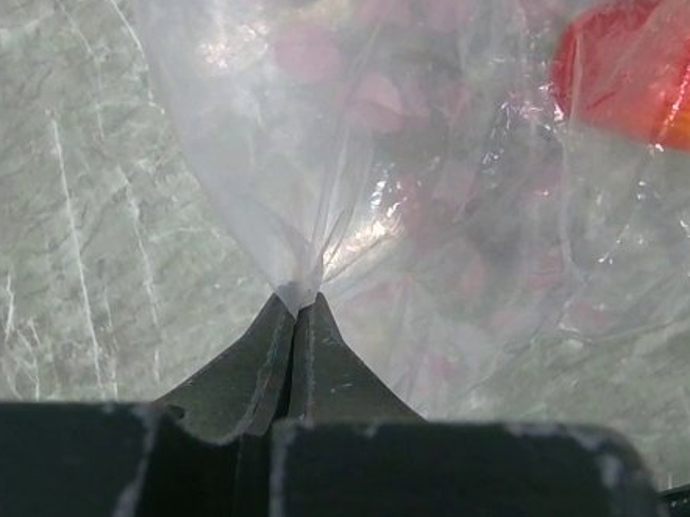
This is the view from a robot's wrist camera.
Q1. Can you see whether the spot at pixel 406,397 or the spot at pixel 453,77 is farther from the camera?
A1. The spot at pixel 406,397.

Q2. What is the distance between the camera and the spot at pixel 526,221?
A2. 287 mm.

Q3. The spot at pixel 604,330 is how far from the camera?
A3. 309 mm.

